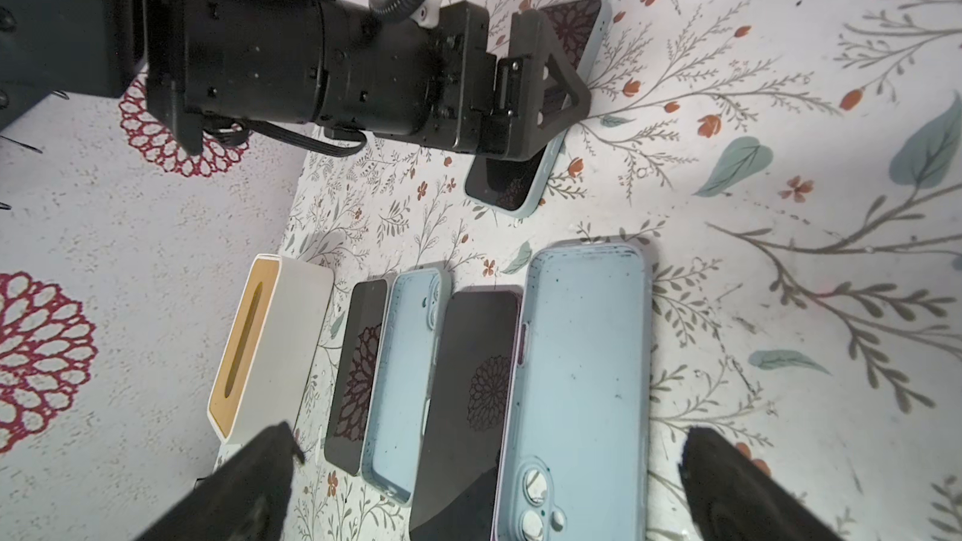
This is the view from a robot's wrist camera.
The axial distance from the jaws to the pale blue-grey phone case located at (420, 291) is 21.2cm.
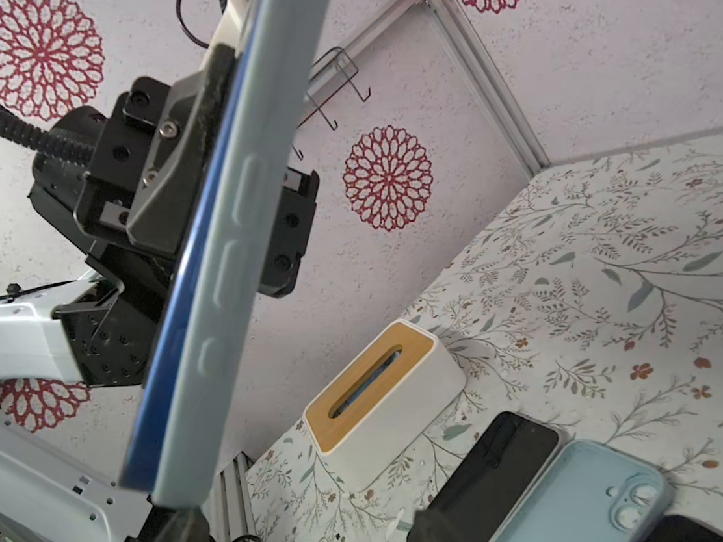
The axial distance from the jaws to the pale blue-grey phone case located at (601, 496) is 15.2cm.
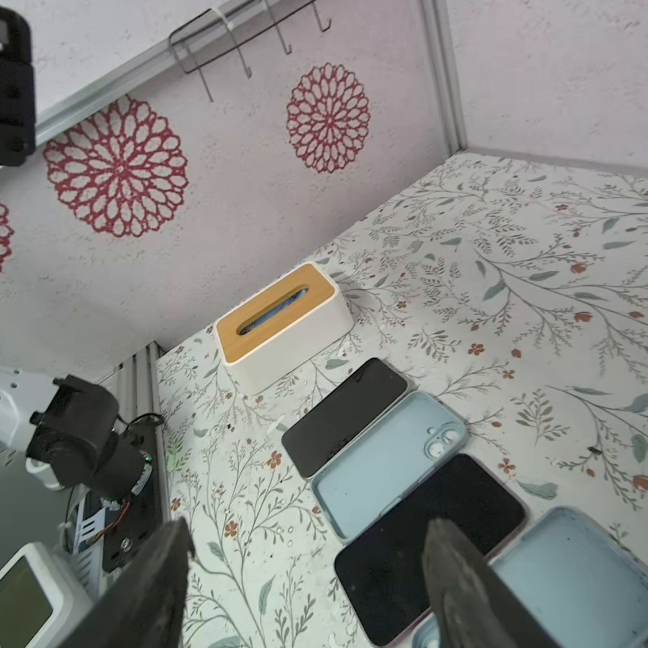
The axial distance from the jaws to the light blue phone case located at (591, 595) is 8.8cm.
